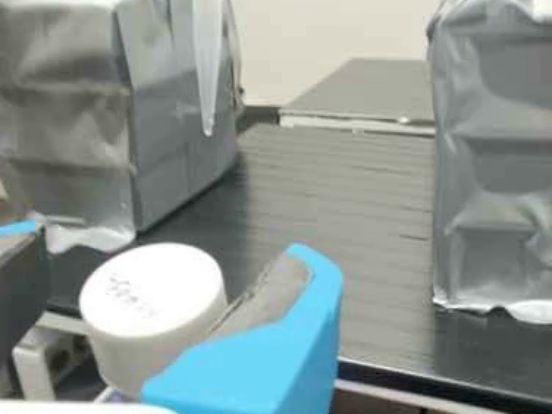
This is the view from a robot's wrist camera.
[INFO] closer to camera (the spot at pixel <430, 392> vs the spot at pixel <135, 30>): the spot at pixel <430, 392>
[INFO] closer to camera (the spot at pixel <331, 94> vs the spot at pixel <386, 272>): the spot at pixel <386, 272>
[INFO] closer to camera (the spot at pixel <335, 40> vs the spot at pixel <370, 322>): the spot at pixel <370, 322>
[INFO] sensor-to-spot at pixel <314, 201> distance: 34.4 cm
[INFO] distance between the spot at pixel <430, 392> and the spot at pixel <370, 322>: 4.0 cm
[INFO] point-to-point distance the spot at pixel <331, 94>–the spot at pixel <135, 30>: 27.8 cm
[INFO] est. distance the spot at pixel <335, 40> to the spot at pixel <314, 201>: 75.1 cm
